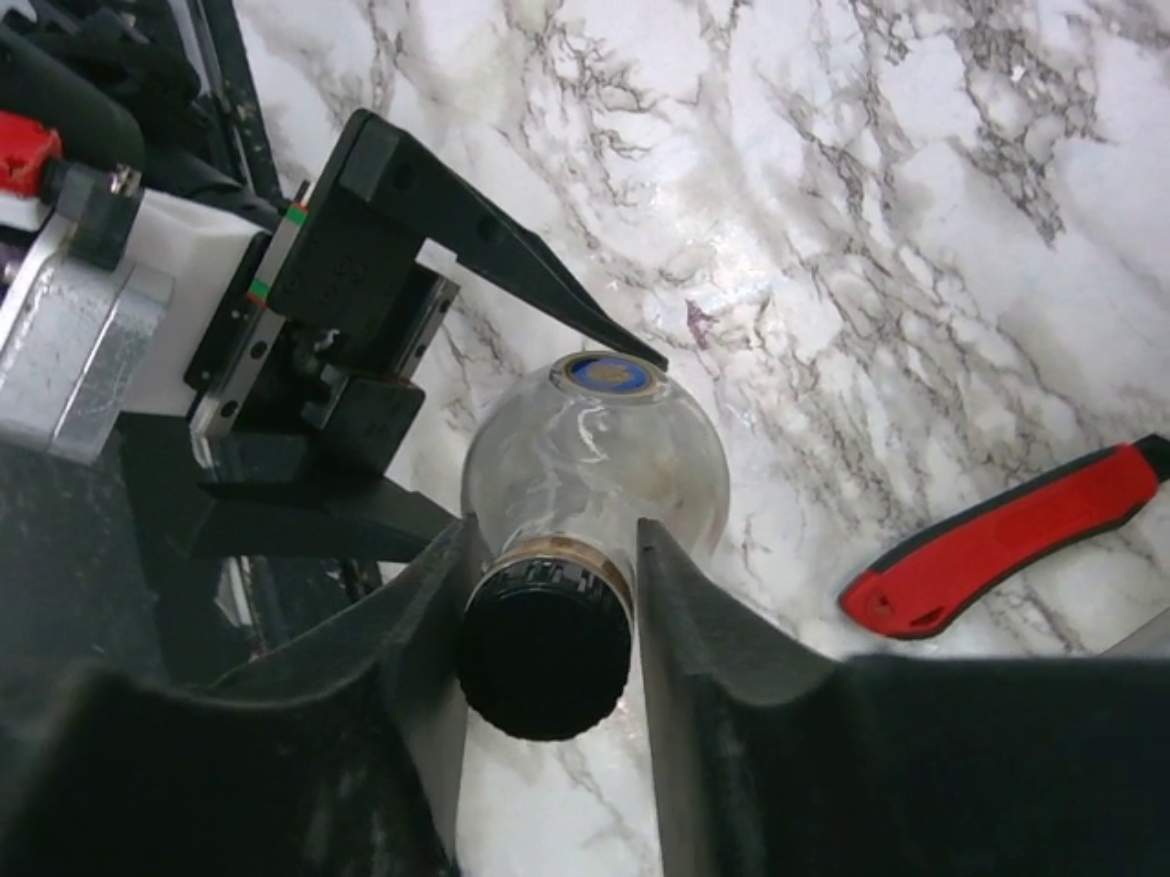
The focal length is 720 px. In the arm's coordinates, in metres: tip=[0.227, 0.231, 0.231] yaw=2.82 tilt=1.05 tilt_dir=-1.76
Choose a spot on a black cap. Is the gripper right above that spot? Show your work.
Black cap: at (545, 625)
Where the gripper would land: (562, 537)
Gap right in the image ≈ 0.006 m (measured in the arm's xy plane; from this camera angle, the point appears left of the landing spot)
Gap up in the image ≈ -0.016 m
Image right, in the arm's axes = (cos(yaw), sin(yaw)) = (cos(2.82), sin(2.82)) = (-0.949, 0.316)
Image up, in the arm's axes = (-sin(yaw), cos(yaw)) = (-0.316, -0.949)
Move = gap right · image right + gap up · image up = 0.006 · (-0.949, 0.316) + (-0.016) · (-0.316, -0.949) = (-0.001, 0.017) m
Goal = tip + move = (0.227, 0.231) + (-0.001, 0.017) = (0.226, 0.248) m
Distance to move = √((-0.001)² + 0.017²) = 0.017 m
Lined up (within 0.02 m)? 0.017 < 0.02, so yes
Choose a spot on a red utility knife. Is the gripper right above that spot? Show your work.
Red utility knife: at (916, 589)
Where the gripper would land: (562, 537)
Gap right in the image ≈ 0.105 m
Gap up in the image ≈ -0.019 m
Image right, in the arm's axes = (cos(yaw), sin(yaw)) = (cos(2.82), sin(2.82)) = (-0.949, 0.316)
Image up, in the arm's axes = (-sin(yaw), cos(yaw)) = (-0.316, -0.949)
Move = gap right · image right + gap up · image up = 0.105 · (-0.949, 0.316) + (-0.019) · (-0.316, -0.949) = (-0.094, 0.051) m
Goal = tip + move = (0.227, 0.231) + (-0.094, 0.051) = (0.133, 0.282) m
Distance to move = √((-0.094)² + 0.051²) = 0.107 m
Lined up (within 0.02 m)? 0.107 ≥ 0.02, so no
